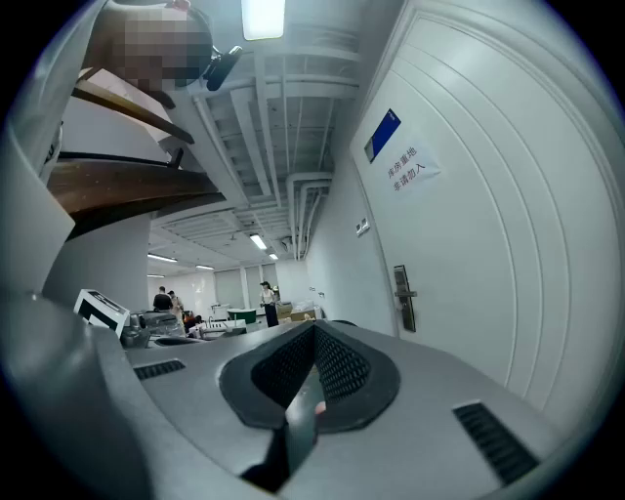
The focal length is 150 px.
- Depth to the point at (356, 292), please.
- 1.45 m.
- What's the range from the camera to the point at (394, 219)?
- It's 0.68 m away.
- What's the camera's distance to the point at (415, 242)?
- Close to 0.57 m.
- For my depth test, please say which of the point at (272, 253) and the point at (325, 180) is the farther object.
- The point at (272, 253).
